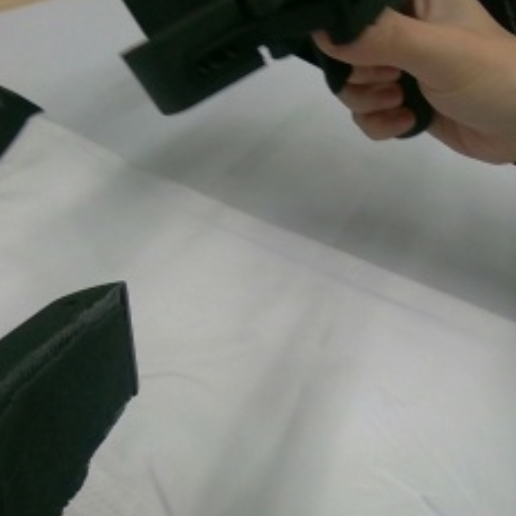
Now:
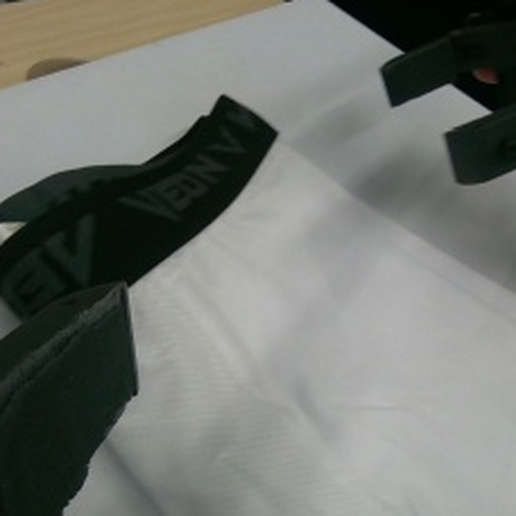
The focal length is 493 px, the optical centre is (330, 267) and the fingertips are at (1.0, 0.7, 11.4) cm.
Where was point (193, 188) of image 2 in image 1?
out of view
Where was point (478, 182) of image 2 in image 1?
[181, 109]
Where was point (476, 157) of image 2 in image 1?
[165, 80]
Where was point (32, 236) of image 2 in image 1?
out of view
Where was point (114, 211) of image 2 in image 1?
out of view
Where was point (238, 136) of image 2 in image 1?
out of view
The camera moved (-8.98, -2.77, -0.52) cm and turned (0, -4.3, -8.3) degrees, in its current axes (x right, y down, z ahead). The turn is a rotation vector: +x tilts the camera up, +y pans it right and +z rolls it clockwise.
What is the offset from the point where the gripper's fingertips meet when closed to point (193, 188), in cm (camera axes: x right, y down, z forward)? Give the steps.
Same point in image 1: out of view, so can't triangulate
Depth by eye ≈ 21.9 cm
Right of the camera = (x - centre x) · depth / focal length = (193 - 330) · 21.9 / 493 = -6.1 cm
Down from the camera = (y - centre y) · depth / focal length = (188 - 267) · 21.9 / 493 = -3.5 cm
From the fingertips = (right, down, depth) - fingertips = (-6.1, -3.5, 21.9) - (1.0, 0.7, 11.4) = (-7.1, -4.2, 10.5) cm
Would the fingertips close on that exact spot? no
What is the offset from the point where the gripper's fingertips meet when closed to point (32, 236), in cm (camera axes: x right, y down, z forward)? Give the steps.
Same point in image 1: out of view, so can't triangulate
Depth by eye ≈ 15.7 cm
Right of the camera = (x - centre x) · depth / focal length = (32 - 330) · 15.7 / 493 = -9.5 cm
Down from the camera = (y - centre y) · depth / focal length = (236 - 267) · 15.7 / 493 = -1.0 cm
From the fingertips = (right, down, depth) - fingertips = (-9.5, -1.0, 15.7) - (1.0, 0.7, 11.4) = (-10.5, -1.7, 4.3) cm
Would the fingertips close on that exact spot? no
